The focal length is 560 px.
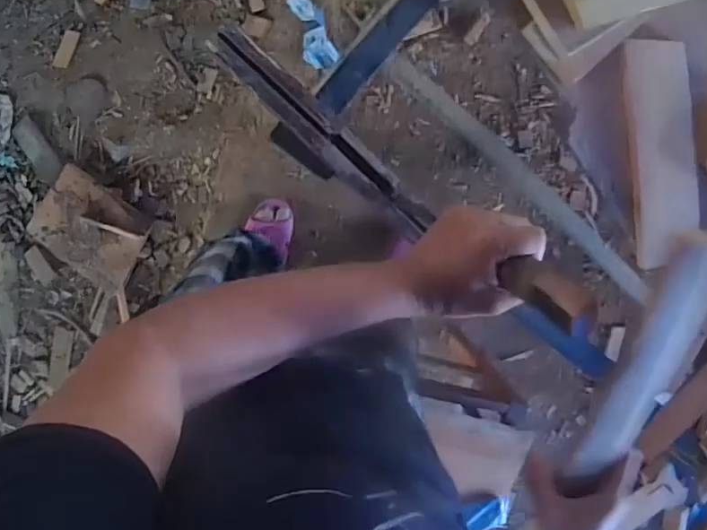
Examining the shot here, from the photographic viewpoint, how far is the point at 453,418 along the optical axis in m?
0.901

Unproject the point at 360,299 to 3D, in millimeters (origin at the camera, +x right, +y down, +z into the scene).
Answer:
(4, 22, 352)

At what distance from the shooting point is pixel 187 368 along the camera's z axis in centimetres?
30.6

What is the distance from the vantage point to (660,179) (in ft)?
1.924

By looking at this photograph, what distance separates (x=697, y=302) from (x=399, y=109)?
964 mm

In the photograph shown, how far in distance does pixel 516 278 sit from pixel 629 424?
0.460 feet

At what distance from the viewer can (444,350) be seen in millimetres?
1279

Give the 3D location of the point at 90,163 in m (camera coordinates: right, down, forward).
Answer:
(-0.605, -0.235, 1.146)

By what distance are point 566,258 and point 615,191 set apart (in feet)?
2.519

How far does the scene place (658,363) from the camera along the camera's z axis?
33.1 centimetres

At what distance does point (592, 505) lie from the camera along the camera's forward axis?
37.7 centimetres

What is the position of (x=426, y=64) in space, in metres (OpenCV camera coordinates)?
(0.152, -0.452, 1.180)

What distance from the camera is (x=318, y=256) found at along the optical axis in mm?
1266

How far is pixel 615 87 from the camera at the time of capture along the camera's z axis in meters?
0.551

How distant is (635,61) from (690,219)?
0.217 metres

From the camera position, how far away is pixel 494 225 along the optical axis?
0.383 m

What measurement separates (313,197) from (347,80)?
0.678 m
